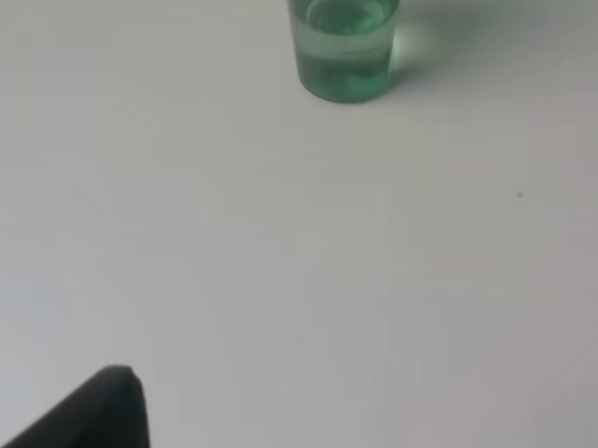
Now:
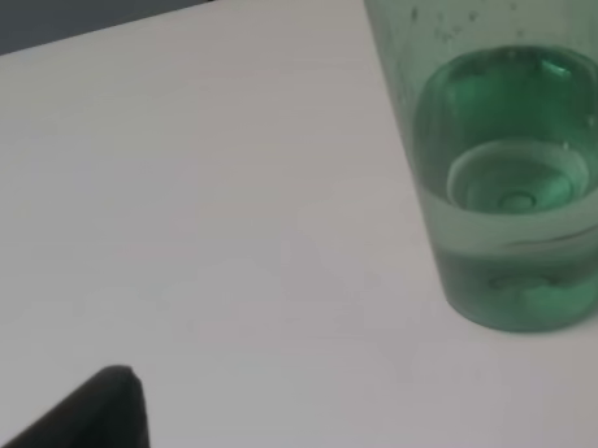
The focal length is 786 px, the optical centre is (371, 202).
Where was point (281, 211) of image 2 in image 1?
[195, 20]
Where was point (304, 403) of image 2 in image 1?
[216, 134]
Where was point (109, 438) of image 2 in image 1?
on the gripper
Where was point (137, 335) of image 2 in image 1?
[104, 91]
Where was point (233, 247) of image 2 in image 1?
[164, 41]
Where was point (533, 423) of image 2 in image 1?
[343, 149]
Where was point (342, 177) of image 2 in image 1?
[236, 1]
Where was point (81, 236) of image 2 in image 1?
[54, 25]
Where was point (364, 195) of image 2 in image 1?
[251, 15]
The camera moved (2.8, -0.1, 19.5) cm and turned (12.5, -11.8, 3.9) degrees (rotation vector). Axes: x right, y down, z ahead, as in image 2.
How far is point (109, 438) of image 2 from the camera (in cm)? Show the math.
Same point in image 1: it moves with the camera, so can't triangulate
Depth by eye: about 10.6 cm
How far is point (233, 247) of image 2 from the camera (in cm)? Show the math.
Same point in image 1: (164, 41)
Lens distortion: small
Without the rotation = (164, 41) rotated by (-12.5, 11.8, -3.9) degrees = (329, 226)
Shift in x = 329 - 233 = 96 px
Pixels from centre = 329 - 371 = -42 px
Depth = (focal length * move right - pixels from centre * move ahead) / shift = (786 * 2.8 - (-42) * 19.5) / 96 = (2200.8 - (-819)) / 96 = 3019.8 / 96 = 31.5 cm
